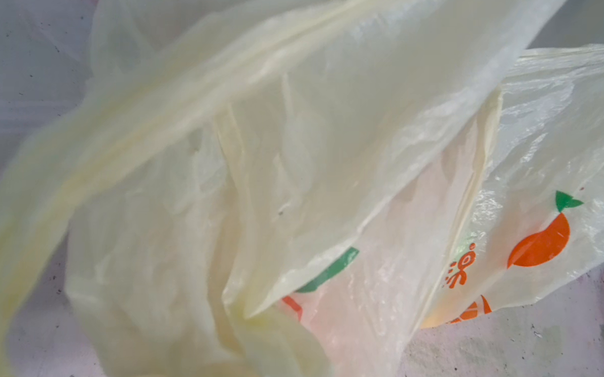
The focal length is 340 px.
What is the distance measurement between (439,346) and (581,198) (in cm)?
15.5

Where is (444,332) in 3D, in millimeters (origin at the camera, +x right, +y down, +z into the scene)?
(121, 115, 286)

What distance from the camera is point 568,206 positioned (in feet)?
0.610

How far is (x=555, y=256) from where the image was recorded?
20.3cm

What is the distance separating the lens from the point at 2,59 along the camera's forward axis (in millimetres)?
194

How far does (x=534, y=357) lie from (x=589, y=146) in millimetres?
256

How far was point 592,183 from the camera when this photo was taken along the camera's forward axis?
0.179m

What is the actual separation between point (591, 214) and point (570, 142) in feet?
0.154

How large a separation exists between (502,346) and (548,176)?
20.8cm

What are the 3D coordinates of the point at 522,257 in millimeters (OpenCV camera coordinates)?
(128, 39, 204)

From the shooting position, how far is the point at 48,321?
0.164m

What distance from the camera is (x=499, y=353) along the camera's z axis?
1.017 ft

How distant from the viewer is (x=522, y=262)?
0.206 metres

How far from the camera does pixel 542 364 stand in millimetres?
335

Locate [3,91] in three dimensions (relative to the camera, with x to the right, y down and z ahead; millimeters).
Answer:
(-167, -50, 189)

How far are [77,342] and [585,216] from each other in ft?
0.907

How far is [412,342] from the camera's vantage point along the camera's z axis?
26.7 cm
